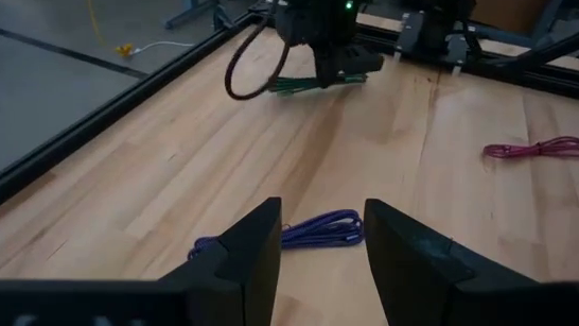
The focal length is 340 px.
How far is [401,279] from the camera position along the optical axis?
78 mm

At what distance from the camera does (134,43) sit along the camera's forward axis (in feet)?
8.329

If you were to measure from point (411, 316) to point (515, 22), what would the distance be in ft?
8.064

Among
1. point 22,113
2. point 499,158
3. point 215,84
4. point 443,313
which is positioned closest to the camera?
point 443,313

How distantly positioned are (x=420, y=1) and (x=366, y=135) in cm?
29.0

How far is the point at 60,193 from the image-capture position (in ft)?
1.206

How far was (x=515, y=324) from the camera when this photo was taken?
4.5 cm

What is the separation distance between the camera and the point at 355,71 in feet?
1.550

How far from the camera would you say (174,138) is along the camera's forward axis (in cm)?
44.5

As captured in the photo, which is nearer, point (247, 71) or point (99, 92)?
point (247, 71)

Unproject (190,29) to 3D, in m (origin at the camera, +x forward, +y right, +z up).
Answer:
(2.767, -0.801, 1.082)

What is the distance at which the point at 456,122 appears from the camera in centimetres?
50.8

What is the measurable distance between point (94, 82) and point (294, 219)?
2.243 meters

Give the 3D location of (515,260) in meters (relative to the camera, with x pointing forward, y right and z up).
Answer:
(0.340, 0.228, -0.098)

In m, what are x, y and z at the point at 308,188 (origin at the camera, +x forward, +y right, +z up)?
(0.395, 0.021, -0.029)

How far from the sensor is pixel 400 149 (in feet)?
1.494

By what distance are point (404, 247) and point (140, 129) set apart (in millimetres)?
444

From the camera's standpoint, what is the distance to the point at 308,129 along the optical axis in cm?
47.7

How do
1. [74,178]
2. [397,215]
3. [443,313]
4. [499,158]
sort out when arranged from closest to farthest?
[443,313], [397,215], [74,178], [499,158]

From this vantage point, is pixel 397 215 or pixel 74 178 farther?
pixel 74 178

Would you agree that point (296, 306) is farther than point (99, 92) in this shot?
No

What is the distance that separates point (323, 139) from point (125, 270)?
276 millimetres

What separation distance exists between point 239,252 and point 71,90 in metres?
2.434
